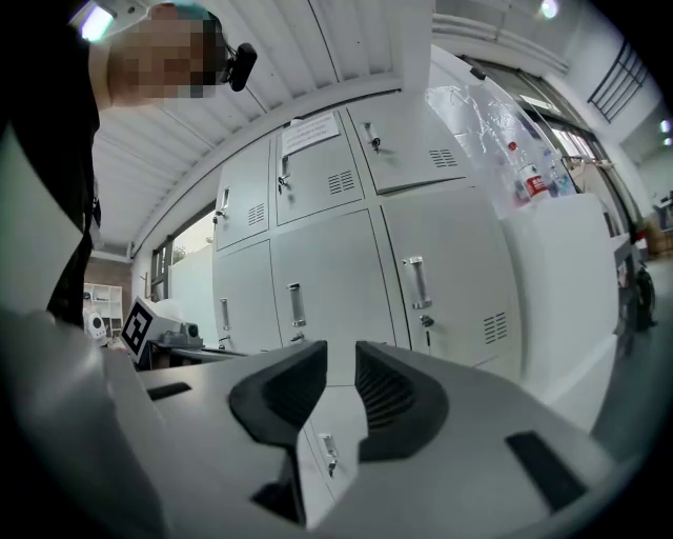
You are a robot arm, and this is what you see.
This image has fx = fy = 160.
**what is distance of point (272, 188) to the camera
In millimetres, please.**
About 473 mm

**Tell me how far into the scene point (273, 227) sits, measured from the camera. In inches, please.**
About 17.6 in

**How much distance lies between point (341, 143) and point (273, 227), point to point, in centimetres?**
About 33.7 cm

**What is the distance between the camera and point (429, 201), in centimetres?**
About 33.7 cm

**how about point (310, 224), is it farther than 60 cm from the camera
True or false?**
False

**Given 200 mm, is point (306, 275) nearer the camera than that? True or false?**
False

